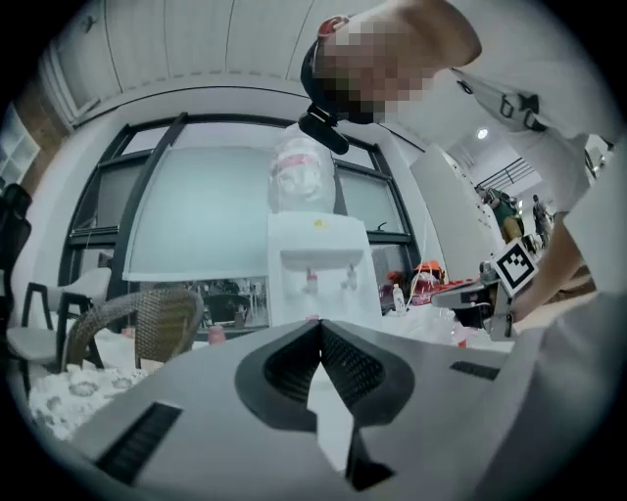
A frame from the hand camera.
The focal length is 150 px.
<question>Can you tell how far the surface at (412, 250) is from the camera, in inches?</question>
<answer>Roughly 58.3 in from the viewpoint.</answer>
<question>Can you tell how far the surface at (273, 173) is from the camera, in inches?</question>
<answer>Roughly 20.7 in from the viewpoint.</answer>
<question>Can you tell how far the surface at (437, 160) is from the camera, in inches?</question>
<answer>Roughly 44.4 in from the viewpoint.</answer>
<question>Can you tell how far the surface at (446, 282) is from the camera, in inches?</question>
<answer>Roughly 43.0 in from the viewpoint.</answer>
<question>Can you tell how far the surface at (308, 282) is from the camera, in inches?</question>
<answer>Roughly 13.0 in from the viewpoint.</answer>
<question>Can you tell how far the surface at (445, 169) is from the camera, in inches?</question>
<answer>Roughly 42.1 in from the viewpoint.</answer>
